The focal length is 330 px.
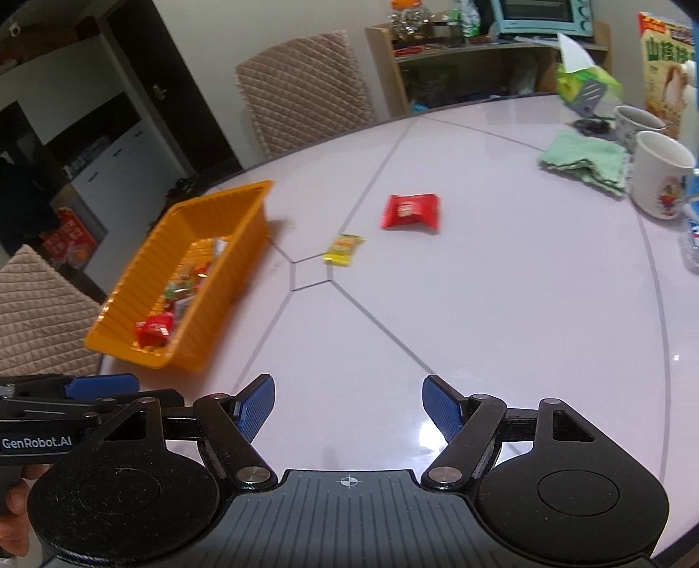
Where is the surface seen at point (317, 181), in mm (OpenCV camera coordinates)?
(-51, -192, 496)

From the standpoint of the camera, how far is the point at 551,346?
228 millimetres

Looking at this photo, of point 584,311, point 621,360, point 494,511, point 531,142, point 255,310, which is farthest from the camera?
point 531,142

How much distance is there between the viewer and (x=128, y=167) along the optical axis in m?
2.073

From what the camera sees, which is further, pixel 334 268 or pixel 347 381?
pixel 334 268

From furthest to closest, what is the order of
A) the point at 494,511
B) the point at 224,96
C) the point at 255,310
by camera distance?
1. the point at 224,96
2. the point at 255,310
3. the point at 494,511

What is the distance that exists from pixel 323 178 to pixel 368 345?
0.327 metres

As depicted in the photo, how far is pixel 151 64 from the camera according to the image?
6.454 feet

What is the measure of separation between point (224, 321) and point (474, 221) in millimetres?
306

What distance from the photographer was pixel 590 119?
40.9 cm

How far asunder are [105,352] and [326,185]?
0.389m

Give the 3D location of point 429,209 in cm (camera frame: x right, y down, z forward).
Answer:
(8.9, -10.3, 34.5)

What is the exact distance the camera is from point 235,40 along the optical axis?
3.117 feet

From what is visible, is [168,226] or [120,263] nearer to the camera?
[168,226]

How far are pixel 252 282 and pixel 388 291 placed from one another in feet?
0.571

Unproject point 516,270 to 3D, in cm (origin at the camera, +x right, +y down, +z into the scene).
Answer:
(15.9, -3.0, 28.2)

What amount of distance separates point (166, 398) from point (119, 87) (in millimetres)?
3294

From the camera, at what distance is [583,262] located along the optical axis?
26.1cm

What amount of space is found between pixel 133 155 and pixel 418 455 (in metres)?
3.021

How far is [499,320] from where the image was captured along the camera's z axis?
0.259 metres

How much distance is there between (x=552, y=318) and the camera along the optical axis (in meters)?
0.242

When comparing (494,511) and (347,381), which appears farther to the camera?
(347,381)

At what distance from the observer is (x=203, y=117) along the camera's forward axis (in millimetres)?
2473
